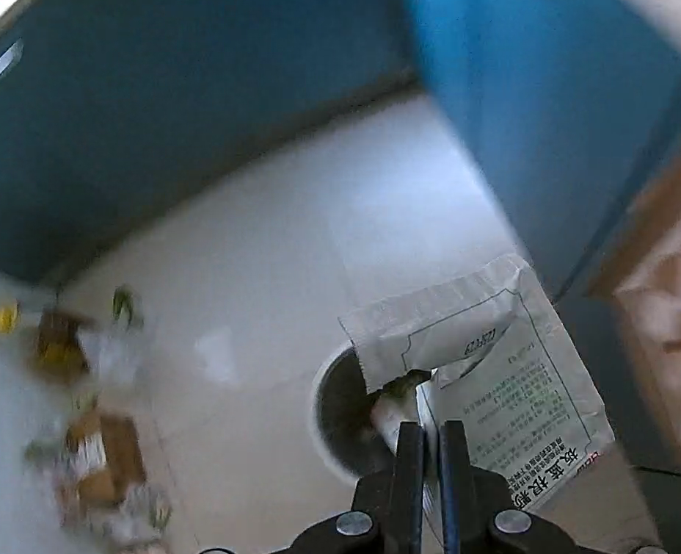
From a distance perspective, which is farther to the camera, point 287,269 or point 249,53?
point 287,269

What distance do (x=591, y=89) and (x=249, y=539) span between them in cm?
99.1

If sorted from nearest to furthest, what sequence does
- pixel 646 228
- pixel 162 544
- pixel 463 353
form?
pixel 463 353
pixel 646 228
pixel 162 544

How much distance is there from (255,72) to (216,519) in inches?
37.67

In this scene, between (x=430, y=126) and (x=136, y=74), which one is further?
(x=430, y=126)

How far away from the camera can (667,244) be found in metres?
0.28

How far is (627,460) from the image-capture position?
1.915ft

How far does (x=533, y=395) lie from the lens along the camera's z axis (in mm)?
136

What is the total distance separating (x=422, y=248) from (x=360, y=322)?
79.8 cm

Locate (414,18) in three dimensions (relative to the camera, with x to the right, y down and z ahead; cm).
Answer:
(11.8, -48.9, 73.2)

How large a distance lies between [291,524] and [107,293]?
786mm

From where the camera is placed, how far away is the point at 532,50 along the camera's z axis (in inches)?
15.87

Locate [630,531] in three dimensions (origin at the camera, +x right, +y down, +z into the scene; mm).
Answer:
(547, 500, 625)

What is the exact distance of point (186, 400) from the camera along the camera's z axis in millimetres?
971

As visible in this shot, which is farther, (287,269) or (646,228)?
(287,269)

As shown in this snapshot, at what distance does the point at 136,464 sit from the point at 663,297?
1071mm

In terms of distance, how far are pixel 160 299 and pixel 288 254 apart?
1.198 feet

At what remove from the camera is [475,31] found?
51.1 centimetres

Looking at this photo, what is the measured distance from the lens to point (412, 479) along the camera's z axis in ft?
0.30

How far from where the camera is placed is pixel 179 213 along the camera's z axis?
3.759 feet

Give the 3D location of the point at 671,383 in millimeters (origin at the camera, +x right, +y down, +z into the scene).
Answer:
(307, 98, 324)

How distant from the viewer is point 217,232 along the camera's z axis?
108.9 centimetres

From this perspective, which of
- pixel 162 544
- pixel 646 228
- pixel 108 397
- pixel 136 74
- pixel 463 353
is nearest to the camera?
pixel 463 353
